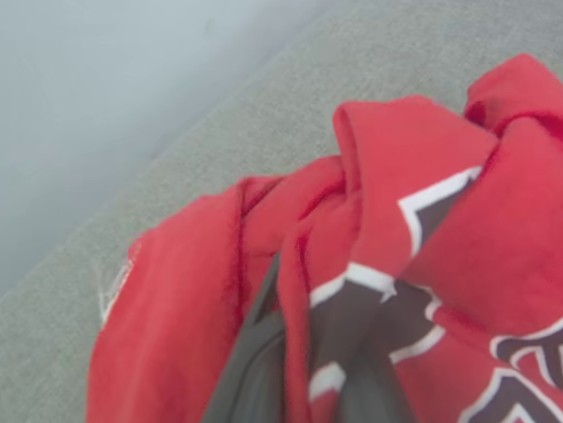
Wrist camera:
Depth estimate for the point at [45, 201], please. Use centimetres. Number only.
35.9

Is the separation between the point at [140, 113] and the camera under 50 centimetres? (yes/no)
yes

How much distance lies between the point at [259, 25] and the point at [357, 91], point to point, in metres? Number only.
0.210

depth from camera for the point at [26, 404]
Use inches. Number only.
6.7

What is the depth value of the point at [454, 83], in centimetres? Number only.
22.4

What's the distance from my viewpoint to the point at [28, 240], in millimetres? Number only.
371

